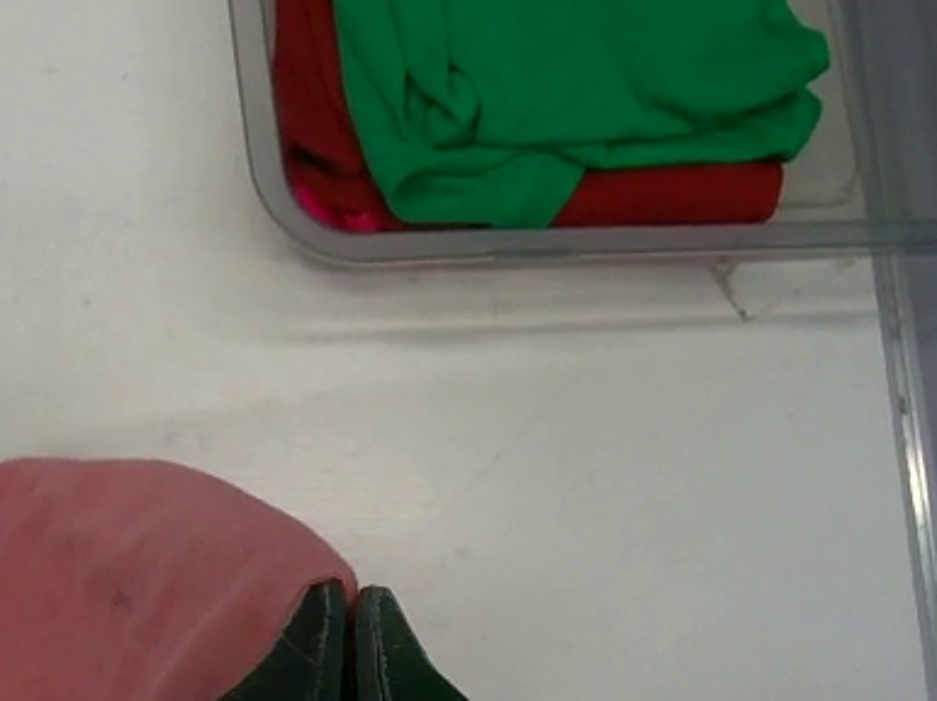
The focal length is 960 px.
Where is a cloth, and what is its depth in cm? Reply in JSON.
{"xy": [539, 40], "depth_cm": 41.8}
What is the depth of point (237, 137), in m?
0.454
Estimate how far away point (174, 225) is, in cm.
44.2
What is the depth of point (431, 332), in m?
0.463
